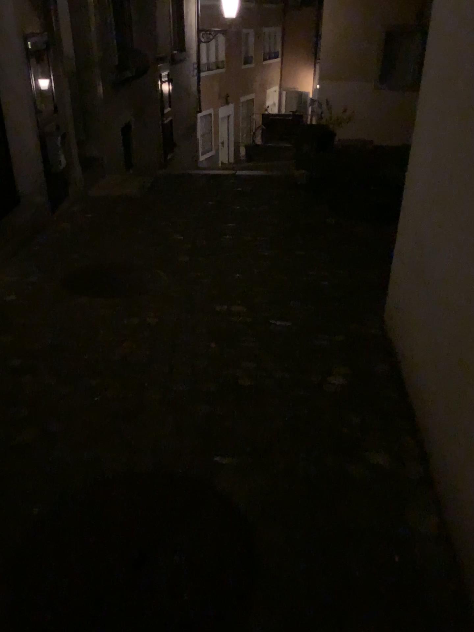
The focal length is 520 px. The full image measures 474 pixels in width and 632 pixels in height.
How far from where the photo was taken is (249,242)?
4.55 metres

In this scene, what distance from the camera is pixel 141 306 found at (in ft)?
10.4

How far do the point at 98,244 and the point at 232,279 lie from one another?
1333 millimetres

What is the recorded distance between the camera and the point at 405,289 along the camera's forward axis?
2406 mm

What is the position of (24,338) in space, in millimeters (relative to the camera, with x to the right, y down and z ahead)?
(-1104, 152, 2725)

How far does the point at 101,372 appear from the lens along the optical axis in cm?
245

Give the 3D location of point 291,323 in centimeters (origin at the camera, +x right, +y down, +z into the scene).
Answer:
(32, 8, 302)

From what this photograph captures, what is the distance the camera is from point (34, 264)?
3779 mm

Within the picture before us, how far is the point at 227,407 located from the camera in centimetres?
224

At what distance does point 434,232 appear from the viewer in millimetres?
1971

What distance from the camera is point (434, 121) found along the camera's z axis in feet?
6.66

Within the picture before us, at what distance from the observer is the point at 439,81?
1.98m

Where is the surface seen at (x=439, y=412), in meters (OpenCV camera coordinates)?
(0.69, 0.35, 1.78)

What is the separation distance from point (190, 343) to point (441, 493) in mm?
1457
